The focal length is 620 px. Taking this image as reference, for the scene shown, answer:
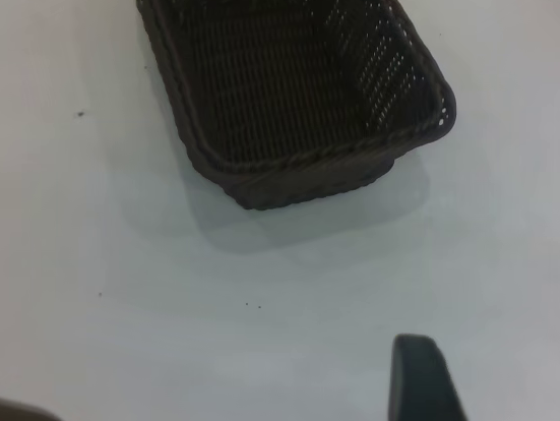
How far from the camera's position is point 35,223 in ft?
1.565

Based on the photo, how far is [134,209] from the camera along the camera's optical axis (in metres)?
0.490

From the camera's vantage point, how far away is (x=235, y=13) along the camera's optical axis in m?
0.610

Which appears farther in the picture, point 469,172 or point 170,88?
point 469,172

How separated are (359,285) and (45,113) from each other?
0.303m

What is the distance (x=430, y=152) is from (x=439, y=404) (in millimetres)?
470

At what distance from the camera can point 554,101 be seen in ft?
1.945

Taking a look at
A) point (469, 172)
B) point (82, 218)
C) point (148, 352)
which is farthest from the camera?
point (469, 172)

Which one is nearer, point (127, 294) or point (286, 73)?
point (127, 294)

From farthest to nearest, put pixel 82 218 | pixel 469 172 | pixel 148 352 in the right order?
pixel 469 172, pixel 82 218, pixel 148 352

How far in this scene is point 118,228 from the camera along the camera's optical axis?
48.1cm

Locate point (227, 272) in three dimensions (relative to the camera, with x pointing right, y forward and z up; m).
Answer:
(-0.040, 0.468, -0.047)

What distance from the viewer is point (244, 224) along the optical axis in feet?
1.614

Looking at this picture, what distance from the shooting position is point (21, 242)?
467 mm

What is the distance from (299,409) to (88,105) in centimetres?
31.5

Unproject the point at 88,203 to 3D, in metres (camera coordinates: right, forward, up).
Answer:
(-0.151, 0.490, 0.005)

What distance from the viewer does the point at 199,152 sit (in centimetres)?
41.1

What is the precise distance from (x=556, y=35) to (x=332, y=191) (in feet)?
1.052

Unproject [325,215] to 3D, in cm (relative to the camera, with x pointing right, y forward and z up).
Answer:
(3.7, 50.3, -0.4)

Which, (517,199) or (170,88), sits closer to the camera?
(170,88)

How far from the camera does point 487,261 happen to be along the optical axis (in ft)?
1.616

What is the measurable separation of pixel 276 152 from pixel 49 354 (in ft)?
0.782

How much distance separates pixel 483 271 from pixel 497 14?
0.306 metres
